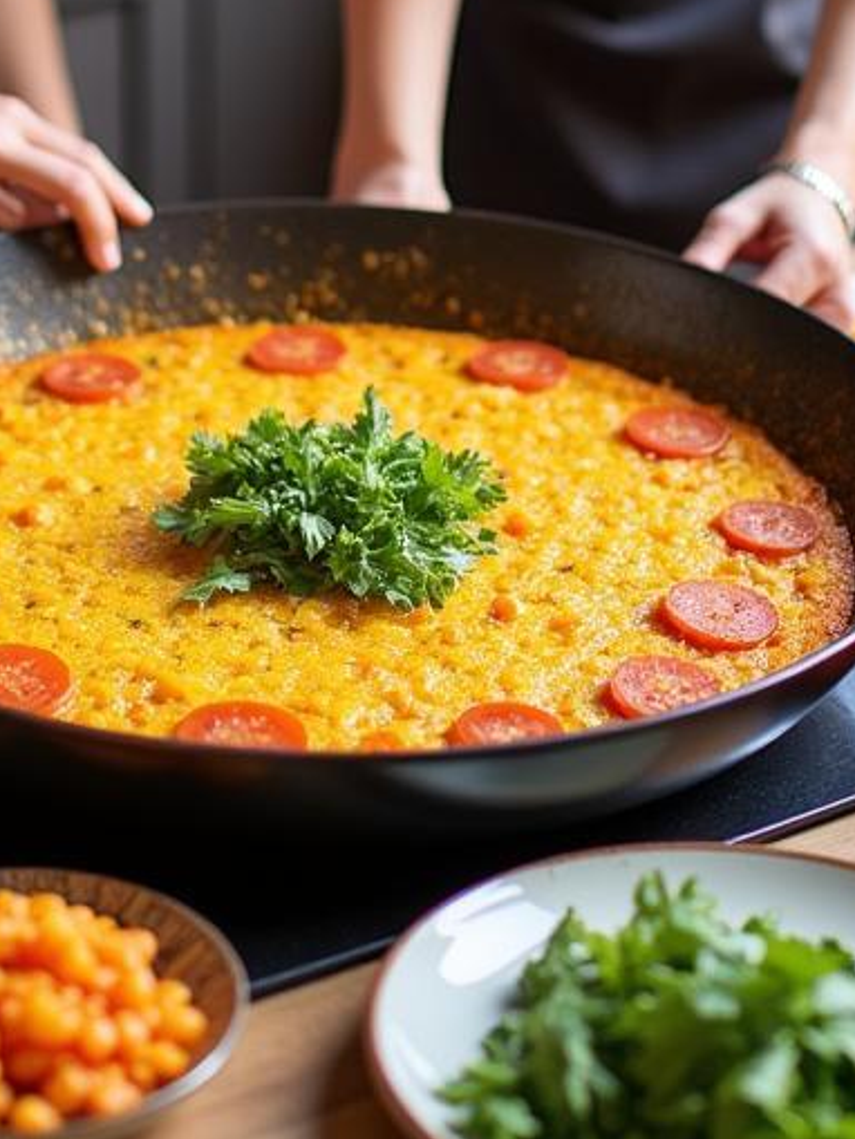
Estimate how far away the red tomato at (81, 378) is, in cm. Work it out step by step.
Edges: (36, 377), (140, 377)
Physical size ≈ 7.4 cm
Apparent size = 140 - 36 = 104 px
Focal length ≈ 2600 px
Distance from the camera = focal length × physical size / apparent size = 2600 × 7.4 / 104 = 185.0 cm
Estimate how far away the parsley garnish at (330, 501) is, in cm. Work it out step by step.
Edges: (156, 517), (496, 530)
Physical size ≈ 20.4 cm
Apparent size = √((496 - 156)² + (530 - 517)²) = 340 px
Distance from the camera = focal length × physical size / apparent size = 2600 × 20.4 / 340 = 156.0 cm
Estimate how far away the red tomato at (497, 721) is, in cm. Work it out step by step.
Edges: (446, 735), (561, 723)
Physical size ≈ 6.3 cm
Apparent size = √((561 - 446)² + (735 - 723)²) = 116 px
Distance from the camera = focal length × physical size / apparent size = 2600 × 6.3 / 116 = 141.2 cm
